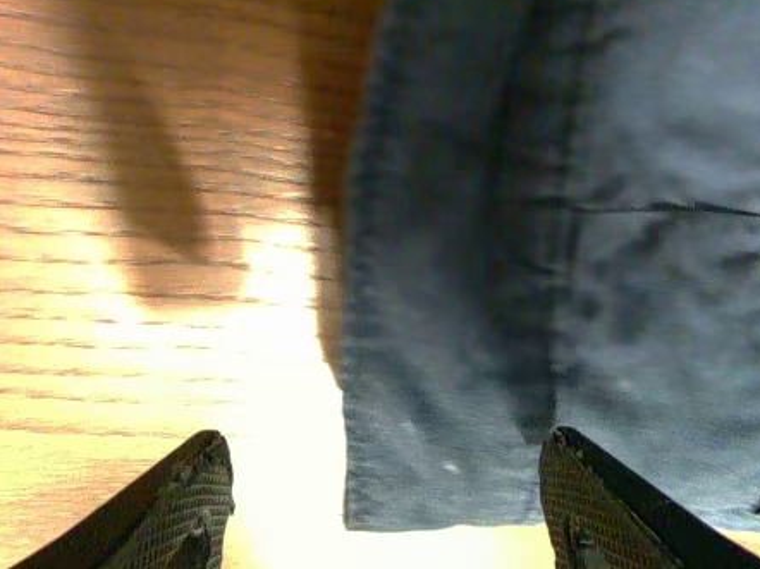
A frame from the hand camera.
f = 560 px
Input: How far are the pincers' tips from the navy cloth located at (642, 250)? Tell me briefly.
Output: About 2.9 inches straight-line.
